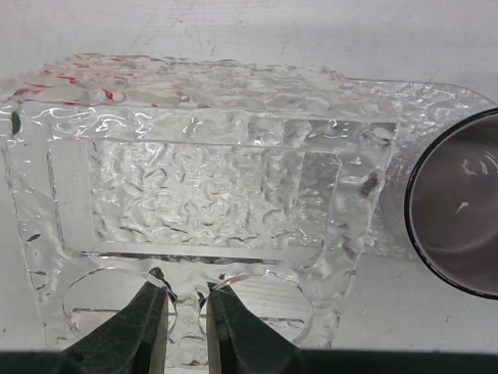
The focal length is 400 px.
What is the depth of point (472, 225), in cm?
25.5
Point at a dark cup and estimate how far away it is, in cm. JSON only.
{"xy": [463, 190], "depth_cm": 25.3}
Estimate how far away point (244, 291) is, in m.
0.13
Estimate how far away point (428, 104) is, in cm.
26.0
